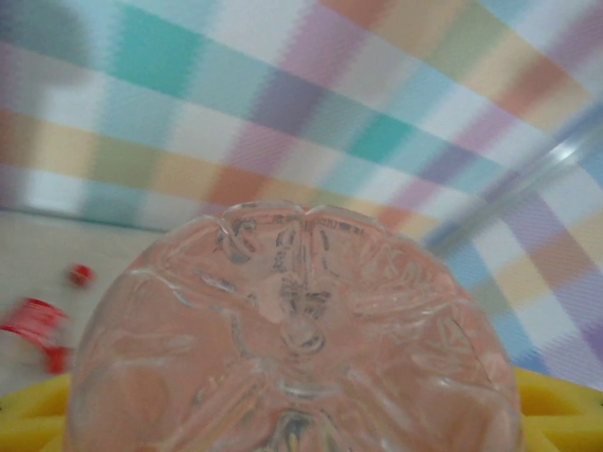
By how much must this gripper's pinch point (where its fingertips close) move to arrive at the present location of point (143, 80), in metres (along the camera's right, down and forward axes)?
(-0.182, -0.210, 0.344)

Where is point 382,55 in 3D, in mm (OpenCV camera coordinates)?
(112, -224, 478)

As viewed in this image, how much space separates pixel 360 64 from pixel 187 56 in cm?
21.9

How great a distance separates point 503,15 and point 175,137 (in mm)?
458

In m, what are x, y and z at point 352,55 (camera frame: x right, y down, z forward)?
(0.072, -0.219, 0.469)

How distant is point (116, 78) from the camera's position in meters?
0.43

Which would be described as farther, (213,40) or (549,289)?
(549,289)

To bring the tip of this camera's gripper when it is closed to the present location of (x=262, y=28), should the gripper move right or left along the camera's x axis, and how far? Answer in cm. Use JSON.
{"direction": "left", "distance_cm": 3.9}

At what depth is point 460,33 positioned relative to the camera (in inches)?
18.70

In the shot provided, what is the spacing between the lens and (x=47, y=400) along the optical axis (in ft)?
0.21

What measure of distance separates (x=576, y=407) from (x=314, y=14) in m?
0.45

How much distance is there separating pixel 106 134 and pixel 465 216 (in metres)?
0.75

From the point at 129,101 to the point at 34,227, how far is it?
0.805 feet

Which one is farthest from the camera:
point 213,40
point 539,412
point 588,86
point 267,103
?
point 588,86

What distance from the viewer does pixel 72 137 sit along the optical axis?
0.47 metres

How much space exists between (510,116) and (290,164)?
15.04 inches

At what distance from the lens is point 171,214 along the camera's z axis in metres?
0.63

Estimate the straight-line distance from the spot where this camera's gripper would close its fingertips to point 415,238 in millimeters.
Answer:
853

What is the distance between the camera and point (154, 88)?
0.45 m

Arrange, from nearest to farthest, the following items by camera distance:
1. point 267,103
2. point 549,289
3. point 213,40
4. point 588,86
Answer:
point 213,40 < point 267,103 < point 588,86 < point 549,289

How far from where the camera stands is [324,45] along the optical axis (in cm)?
45.0

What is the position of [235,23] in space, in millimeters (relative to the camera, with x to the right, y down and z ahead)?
(-68, -226, 407)

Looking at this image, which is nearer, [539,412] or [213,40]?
[539,412]

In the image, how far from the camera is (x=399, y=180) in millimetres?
698

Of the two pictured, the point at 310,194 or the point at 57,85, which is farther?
the point at 310,194

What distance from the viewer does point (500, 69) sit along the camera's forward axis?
53.6 centimetres

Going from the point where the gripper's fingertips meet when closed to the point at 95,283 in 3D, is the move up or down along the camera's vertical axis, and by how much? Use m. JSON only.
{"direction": "down", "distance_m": 0.046}
